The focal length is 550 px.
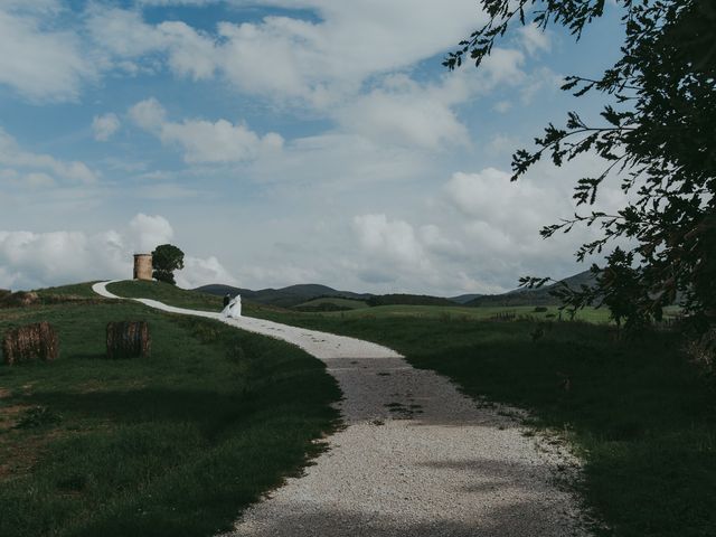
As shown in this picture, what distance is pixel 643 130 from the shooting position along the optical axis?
4.99m

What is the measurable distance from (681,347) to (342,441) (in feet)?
42.5

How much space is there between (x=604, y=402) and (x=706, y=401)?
2.38 m

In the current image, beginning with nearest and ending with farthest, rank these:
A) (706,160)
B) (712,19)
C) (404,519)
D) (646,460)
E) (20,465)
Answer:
(712,19), (706,160), (404,519), (646,460), (20,465)

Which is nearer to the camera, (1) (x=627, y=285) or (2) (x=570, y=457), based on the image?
(1) (x=627, y=285)

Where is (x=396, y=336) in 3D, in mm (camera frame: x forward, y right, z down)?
(30016, 2088, 3661)

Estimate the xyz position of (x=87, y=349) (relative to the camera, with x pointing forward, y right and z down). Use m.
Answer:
(28.67, -13.96, 4.19)

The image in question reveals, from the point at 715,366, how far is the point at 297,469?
23.8 feet

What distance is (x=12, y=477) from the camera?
467 inches

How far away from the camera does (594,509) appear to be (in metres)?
8.41

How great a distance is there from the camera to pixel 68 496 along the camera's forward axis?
1062 cm

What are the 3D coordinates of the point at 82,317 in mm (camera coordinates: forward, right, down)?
(40375, -20065, 3541)

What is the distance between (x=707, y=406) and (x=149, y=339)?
22681mm

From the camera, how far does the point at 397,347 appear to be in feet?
88.0

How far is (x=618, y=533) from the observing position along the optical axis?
25.1 feet

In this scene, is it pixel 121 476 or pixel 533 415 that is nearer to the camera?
pixel 121 476

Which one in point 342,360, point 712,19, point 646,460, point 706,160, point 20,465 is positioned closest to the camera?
point 712,19

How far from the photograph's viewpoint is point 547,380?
17.6 metres

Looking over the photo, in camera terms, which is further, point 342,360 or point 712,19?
point 342,360

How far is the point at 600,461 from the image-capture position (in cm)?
1033

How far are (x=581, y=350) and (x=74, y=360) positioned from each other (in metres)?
22.1

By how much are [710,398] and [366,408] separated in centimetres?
887

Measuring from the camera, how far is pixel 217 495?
8.95m
